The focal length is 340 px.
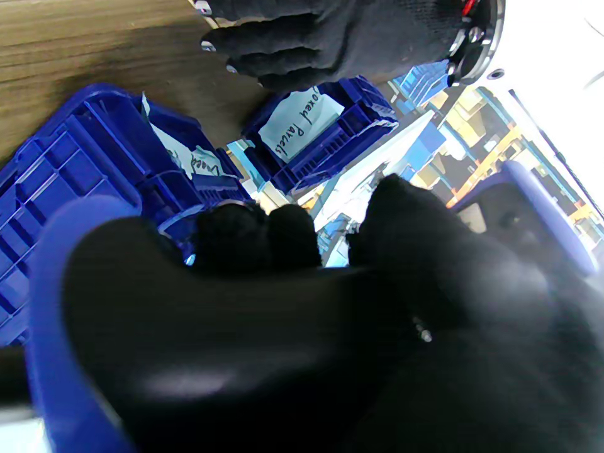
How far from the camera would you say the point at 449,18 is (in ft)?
0.791

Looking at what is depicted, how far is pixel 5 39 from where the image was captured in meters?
0.210

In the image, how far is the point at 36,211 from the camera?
256mm

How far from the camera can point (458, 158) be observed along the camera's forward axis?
1072 mm

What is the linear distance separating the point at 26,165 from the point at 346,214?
25.03 inches

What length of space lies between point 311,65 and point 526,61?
15.5cm

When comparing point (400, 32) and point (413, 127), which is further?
point (413, 127)

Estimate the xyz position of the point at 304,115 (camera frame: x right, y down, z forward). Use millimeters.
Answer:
(4, -174, 538)

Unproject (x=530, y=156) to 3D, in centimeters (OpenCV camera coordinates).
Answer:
(72.3, -22.2, 112.9)

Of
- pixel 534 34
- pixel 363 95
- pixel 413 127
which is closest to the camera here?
pixel 534 34

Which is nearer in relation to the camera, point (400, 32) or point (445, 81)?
point (400, 32)

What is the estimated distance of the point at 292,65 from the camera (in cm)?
27.1

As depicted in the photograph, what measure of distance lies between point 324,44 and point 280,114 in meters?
0.313

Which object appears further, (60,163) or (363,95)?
(363,95)

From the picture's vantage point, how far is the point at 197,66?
37.3 cm

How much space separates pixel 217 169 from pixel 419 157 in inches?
30.55

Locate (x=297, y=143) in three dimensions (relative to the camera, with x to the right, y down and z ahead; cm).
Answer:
(-0.7, -13.7, 56.3)

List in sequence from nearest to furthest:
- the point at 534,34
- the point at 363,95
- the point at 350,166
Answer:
the point at 534,34 < the point at 363,95 < the point at 350,166

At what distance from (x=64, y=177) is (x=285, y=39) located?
0.638 ft

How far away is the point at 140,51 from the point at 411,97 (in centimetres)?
96.2

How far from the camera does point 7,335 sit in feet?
0.949

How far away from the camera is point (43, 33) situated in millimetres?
224

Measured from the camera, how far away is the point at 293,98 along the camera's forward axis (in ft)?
1.751
